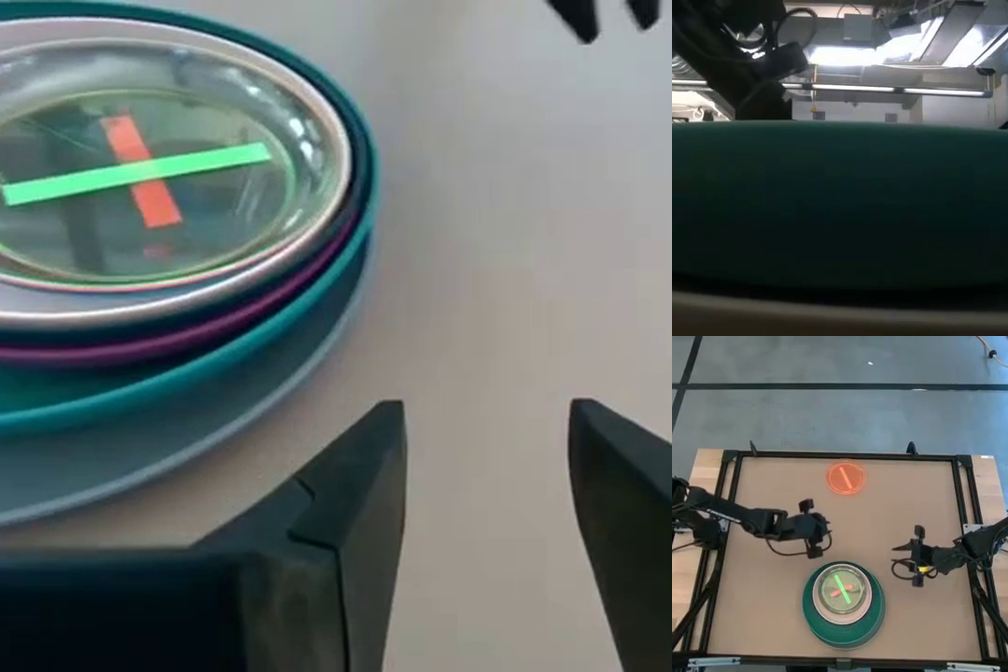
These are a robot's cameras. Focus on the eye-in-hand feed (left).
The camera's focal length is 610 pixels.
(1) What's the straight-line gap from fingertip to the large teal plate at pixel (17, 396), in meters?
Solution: About 0.159 meters
